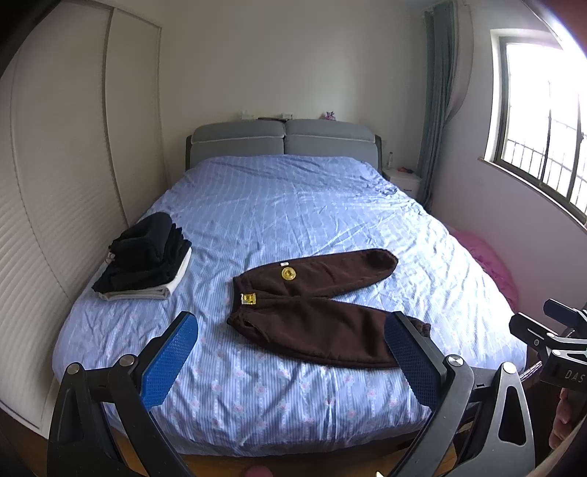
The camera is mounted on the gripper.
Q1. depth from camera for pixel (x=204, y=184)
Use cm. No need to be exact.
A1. Approximately 144 cm.

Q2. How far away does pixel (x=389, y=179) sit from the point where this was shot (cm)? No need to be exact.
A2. Roughly 207 cm.

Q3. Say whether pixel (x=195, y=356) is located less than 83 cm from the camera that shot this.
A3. yes

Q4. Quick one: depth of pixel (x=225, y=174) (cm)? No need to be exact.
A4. 153 cm from the camera.

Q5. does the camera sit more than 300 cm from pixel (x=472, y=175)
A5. no

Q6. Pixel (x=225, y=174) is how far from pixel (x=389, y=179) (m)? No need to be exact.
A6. approx 1.59 m

